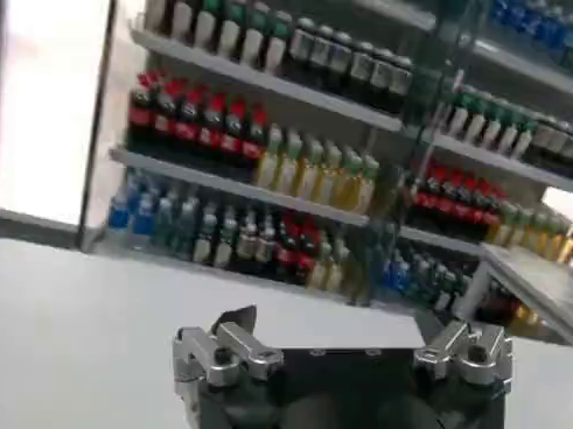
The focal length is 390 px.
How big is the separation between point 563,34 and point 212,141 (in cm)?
131.0

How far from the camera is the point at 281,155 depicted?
4.301 ft

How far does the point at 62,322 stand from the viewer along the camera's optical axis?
42.3 cm

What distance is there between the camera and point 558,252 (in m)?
1.530

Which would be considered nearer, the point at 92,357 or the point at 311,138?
the point at 92,357

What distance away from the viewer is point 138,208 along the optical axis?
1.317 metres

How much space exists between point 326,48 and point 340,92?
15.0cm

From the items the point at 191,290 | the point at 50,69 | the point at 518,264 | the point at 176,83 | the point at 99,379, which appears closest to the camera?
the point at 99,379

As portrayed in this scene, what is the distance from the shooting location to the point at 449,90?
1137 mm

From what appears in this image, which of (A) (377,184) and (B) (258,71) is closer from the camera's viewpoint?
(B) (258,71)

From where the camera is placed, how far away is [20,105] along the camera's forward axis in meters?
1.721

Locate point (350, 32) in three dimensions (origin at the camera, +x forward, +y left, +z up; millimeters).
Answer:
(1446, -245, 691)

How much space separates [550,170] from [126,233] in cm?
162.5

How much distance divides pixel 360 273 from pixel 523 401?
0.884 metres

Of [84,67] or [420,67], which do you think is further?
[84,67]

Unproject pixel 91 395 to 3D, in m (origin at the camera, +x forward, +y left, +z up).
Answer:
(0.352, 0.172, -0.161)

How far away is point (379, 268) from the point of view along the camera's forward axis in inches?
53.18

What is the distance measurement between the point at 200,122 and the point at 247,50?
0.886 feet

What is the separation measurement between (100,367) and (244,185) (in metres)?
0.947

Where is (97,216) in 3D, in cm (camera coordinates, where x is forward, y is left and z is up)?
(129.0, 60.8, -0.6)

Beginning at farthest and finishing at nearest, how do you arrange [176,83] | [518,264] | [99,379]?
[176,83], [518,264], [99,379]

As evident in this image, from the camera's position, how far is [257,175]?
1322mm

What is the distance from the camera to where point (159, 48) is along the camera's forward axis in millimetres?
1174
